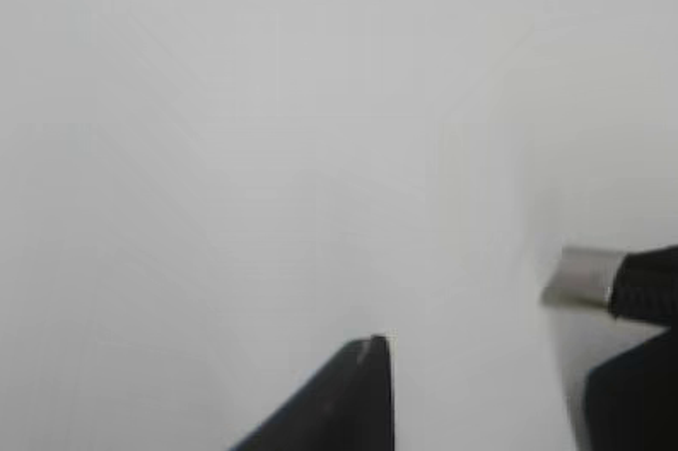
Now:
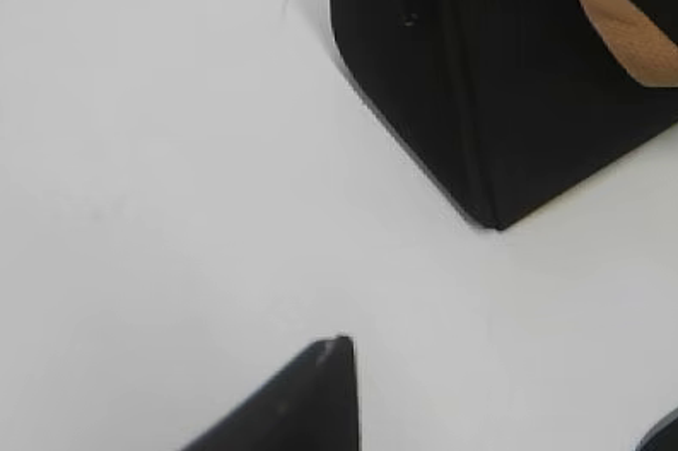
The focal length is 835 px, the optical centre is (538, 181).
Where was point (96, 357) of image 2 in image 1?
out of view
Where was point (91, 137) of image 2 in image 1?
[43, 320]
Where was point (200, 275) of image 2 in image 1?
out of view
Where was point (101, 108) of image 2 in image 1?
[78, 262]
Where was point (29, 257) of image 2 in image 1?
out of view
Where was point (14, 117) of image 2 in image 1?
out of view
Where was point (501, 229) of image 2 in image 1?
out of view
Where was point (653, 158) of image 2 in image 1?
out of view
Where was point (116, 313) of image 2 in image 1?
out of view
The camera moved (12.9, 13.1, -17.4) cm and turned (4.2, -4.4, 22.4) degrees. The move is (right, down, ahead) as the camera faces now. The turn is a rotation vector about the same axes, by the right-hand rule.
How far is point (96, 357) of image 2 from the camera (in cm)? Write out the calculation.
In image 1: out of view, so can't triangulate
Depth ~ 35.4 cm
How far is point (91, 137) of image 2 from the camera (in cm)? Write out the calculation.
In image 1: (43, 320)
Lens distortion: small
Corrected for the turn = (43, 320) rotated by (-4.2, 4.4, -22.4) degrees = (214, 540)
Disparity in y = 540 - 137 = 403 px
Pixels from centre = 540 - 181 = 359 px
Depth = (focal length * move down - pixels from centre * move ahead) / disparity = (835 * 13.1 - 359 * (-17.4)) / 403 = (10938.5 - (-6246.6)) / 403 = 17185.1 / 403 = 42.6 cm
